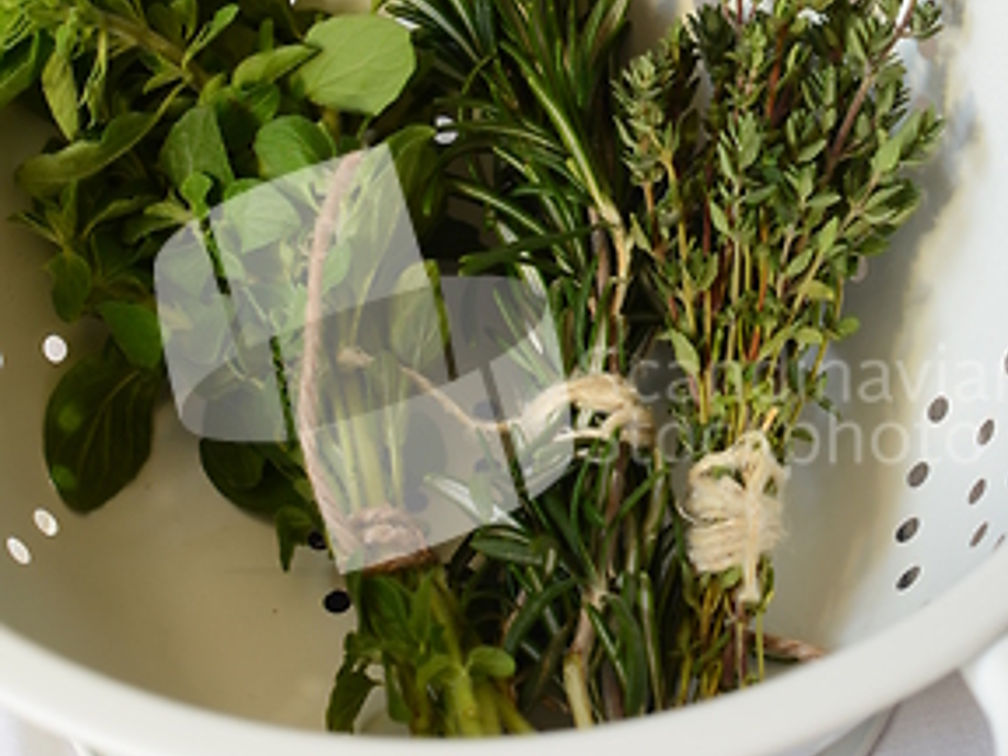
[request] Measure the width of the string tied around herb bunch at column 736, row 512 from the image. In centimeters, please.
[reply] 1.7 centimeters
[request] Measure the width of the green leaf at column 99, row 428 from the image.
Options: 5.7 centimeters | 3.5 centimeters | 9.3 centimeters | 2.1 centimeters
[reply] 2.1 centimeters
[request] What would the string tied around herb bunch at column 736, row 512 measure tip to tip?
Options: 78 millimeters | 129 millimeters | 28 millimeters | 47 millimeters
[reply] 28 millimeters
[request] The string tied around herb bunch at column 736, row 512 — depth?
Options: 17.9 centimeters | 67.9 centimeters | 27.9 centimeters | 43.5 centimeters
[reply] 43.5 centimeters
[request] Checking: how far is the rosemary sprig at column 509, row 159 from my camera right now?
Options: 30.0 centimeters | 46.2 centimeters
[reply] 46.2 centimeters
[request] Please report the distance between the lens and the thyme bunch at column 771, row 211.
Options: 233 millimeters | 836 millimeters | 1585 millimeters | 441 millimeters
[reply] 441 millimeters
